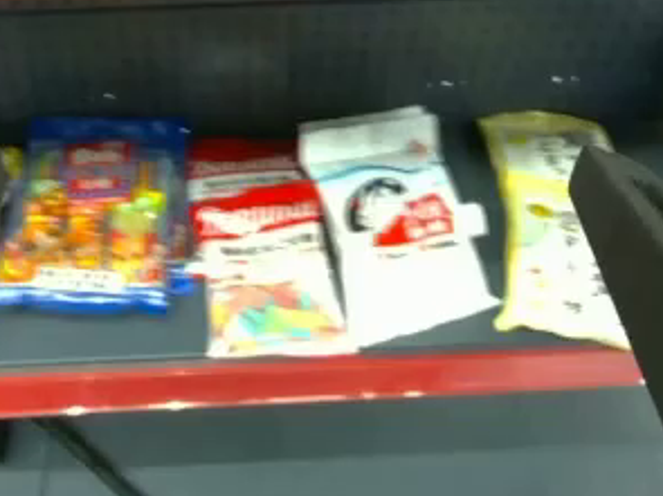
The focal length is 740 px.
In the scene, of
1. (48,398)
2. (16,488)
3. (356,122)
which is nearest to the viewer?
(48,398)

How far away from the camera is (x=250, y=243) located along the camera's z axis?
66.0cm

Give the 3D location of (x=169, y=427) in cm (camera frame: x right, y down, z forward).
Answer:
(-21.5, 23.9, 98.1)

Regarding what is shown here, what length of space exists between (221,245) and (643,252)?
56.3 cm

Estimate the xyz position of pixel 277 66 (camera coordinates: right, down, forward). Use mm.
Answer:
(-56, -189, 758)

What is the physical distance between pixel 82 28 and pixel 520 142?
0.471 m

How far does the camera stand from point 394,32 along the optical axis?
29.50 inches

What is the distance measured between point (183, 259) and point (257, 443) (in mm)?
398

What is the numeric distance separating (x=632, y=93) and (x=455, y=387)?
1.317 feet

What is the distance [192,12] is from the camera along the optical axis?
0.700 meters

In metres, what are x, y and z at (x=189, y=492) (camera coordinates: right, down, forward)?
(-0.179, 0.309, 0.939)

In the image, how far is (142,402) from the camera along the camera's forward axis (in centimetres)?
63.1

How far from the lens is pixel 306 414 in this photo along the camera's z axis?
101.1cm

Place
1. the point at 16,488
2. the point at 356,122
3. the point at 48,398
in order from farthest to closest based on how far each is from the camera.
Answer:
the point at 16,488
the point at 356,122
the point at 48,398

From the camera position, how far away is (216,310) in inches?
25.37

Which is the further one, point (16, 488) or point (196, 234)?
point (16, 488)

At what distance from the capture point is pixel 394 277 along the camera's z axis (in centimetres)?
67.1

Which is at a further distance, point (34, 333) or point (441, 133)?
point (441, 133)

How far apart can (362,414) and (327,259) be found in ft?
1.331

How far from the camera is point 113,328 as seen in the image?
631 mm

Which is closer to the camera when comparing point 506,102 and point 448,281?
point 448,281

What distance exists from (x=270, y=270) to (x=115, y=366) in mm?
157

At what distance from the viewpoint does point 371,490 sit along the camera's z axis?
971 mm
